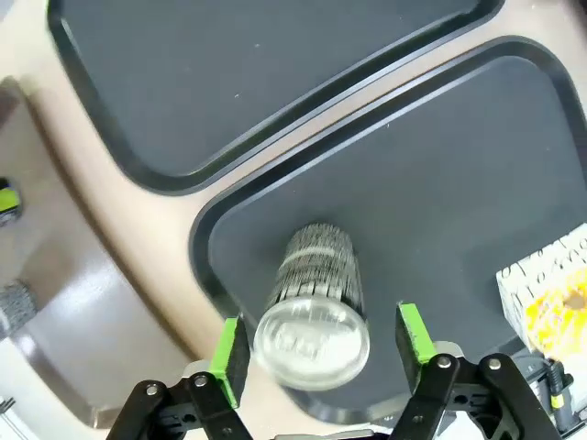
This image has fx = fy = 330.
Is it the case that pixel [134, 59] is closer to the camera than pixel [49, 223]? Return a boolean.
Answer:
True
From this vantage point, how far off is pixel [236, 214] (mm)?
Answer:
246 mm.
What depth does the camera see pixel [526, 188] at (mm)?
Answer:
215 mm.
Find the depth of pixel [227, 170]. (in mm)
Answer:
233 mm.
